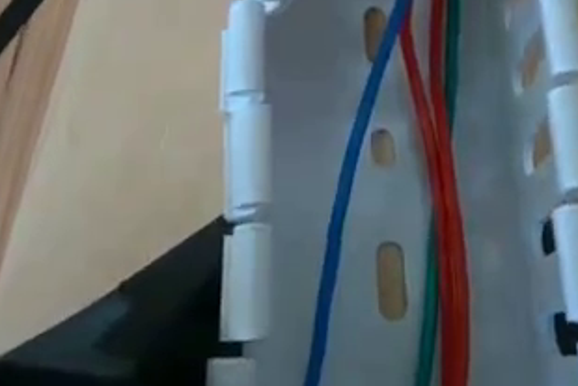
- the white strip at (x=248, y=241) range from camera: 3.0 inches
